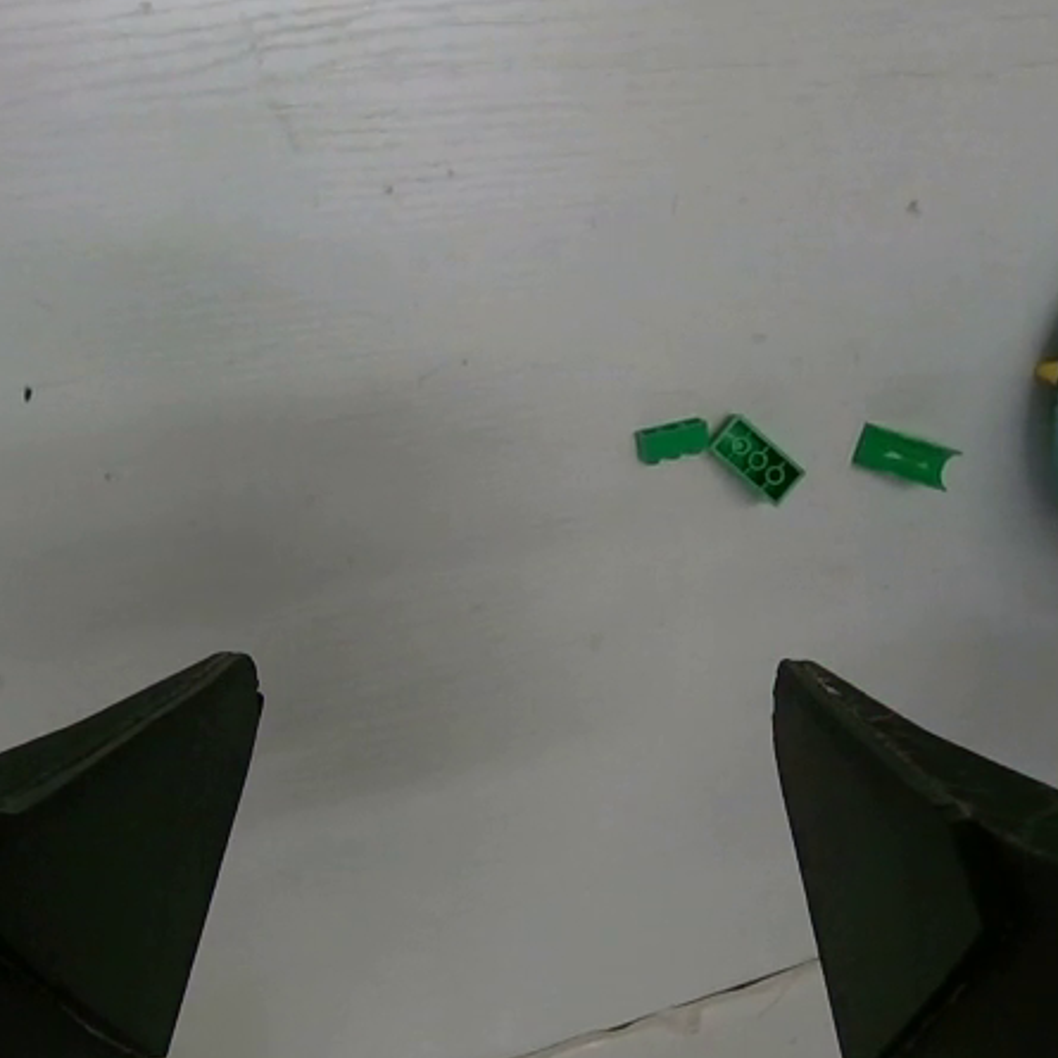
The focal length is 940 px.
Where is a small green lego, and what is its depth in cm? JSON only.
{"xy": [742, 448], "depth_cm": 32.4}
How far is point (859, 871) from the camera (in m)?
0.11
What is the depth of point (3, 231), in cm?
24.4
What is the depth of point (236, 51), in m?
0.24
